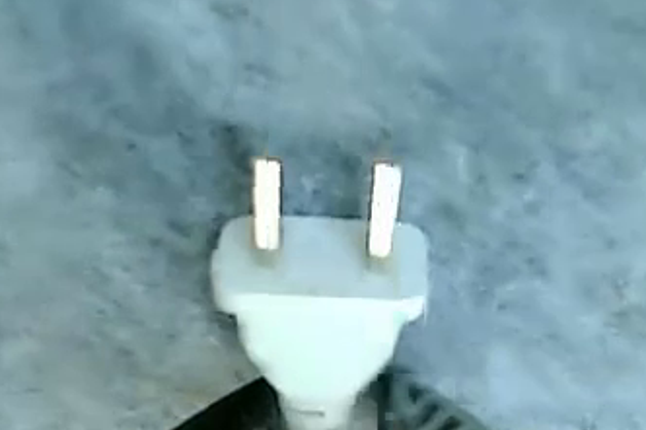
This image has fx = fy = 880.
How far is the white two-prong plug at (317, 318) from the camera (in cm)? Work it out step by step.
Real size ≈ 2.0 cm
Opposite edges: (233, 315), (406, 323)
Size in the image = √((406 - 233)² + (323 - 315)²) = 173 px
Distance from the camera = focal length · real size / size in the image = 880 · 2.0 / 173 = 10.2 cm
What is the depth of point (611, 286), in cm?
10.5
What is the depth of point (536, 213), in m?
0.100
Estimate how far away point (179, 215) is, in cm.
10.8
